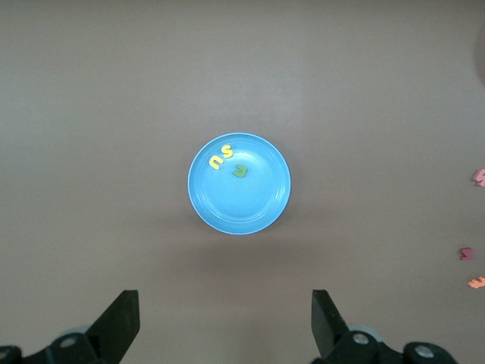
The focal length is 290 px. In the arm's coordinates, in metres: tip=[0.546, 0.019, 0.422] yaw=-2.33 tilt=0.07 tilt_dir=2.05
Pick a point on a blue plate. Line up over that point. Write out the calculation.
Blue plate: at (239, 182)
Where the gripper would land: (244, 183)
Error right in the image ≈ -0.010 m
Error up in the image ≈ 0.003 m
Image right, in the arm's axes = (cos(yaw), sin(yaw)) = (cos(-2.33), sin(-2.33)) = (-0.688, -0.725)
Image up, in the arm's axes = (-sin(yaw), cos(yaw)) = (0.725, -0.688)
Move = error right * image right + error up * image up = -0.010 * (-0.688, -0.725) + 0.003 * (0.725, -0.688) = (0.009, 0.005) m
New position = tip + move = (0.546, 0.019) + (0.009, 0.005) = (0.555, 0.024) m
Length of the move = sqrt(0.009^2 + 0.005^2) = 0.010 m
Lined up to begin with (within 0.02 m)? 0.010 < 0.02, so yes
